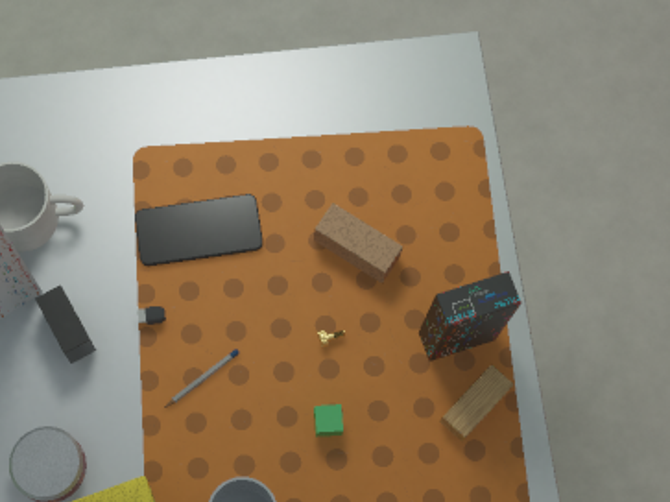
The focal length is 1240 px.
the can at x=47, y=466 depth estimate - 1.4 meters.
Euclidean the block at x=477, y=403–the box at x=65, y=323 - 0.5 meters.
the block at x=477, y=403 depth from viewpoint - 1.4 meters.
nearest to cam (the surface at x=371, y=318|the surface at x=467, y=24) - The surface at x=371, y=318.
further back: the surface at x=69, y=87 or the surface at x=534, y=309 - The surface at x=534, y=309.
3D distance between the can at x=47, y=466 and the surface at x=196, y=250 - 0.3 meters.
